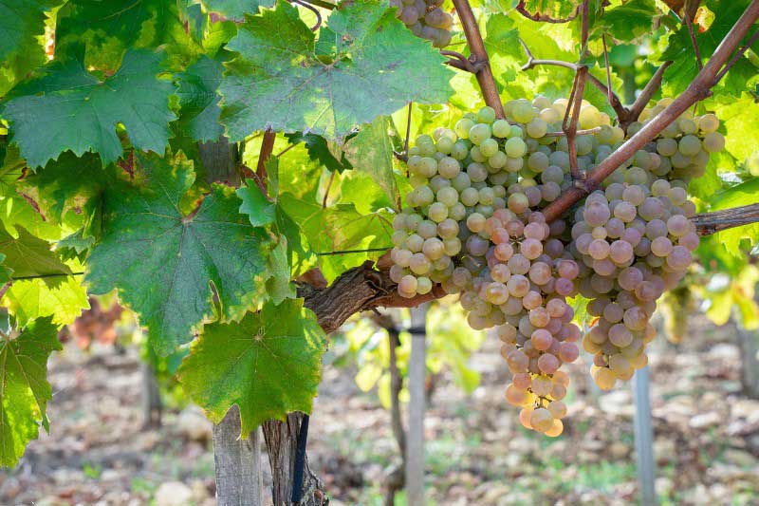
Question: Tell me the distance from the camera to the bunch of grapes near (555, 256). I need it in centimeters. Reply in plain English.
Answer: Roughly 92.7 cm from the viewpoint.

Question: Depth reading at the green grape leaf near (176, 253) (centimeters)? Reply in plain English.
Answer: Estimated at 90.2 cm.

Question: Grasp planning: width of the bunch of grapes near (555, 256) (centimeters)? Reply in plain English.
Answer: About 23.2 cm.

Question: How wide is the green grape leaf near (176, 253), so I know how far to open the claw (centimeters)? Reply in plain English.
Answer: Looks like 13.9 cm.

